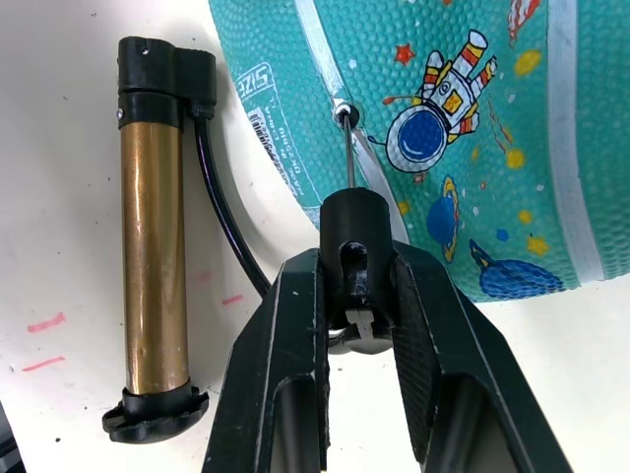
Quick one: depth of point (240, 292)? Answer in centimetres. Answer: Around 20.2 centimetres.
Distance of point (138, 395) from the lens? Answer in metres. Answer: Depth: 0.178 metres.
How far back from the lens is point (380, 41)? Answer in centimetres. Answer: 10.5 centimetres, roughly.
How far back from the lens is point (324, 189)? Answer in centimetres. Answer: I'd estimate 12.5 centimetres.
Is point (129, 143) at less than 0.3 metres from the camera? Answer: yes
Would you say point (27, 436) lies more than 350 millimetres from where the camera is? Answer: no
